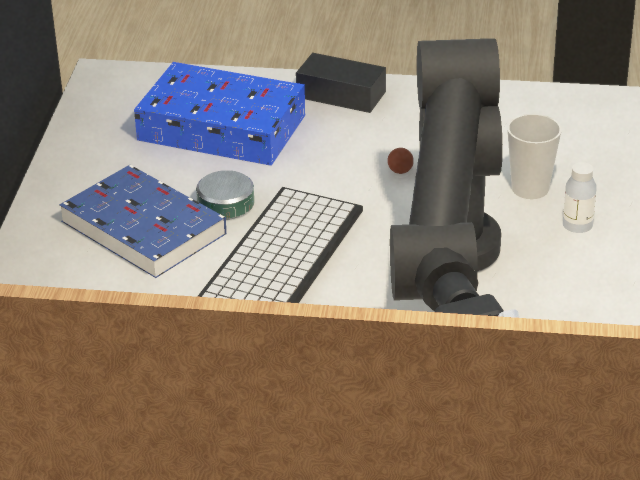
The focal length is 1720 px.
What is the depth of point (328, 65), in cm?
277.0
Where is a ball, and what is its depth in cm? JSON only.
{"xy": [400, 160], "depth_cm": 257.8}
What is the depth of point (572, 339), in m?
1.693
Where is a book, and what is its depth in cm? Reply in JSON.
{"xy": [143, 220], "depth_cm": 246.7}
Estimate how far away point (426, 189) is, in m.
2.216
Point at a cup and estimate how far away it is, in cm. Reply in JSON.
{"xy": [532, 153], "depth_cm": 248.5}
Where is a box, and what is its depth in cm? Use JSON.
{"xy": [342, 82], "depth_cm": 272.9}
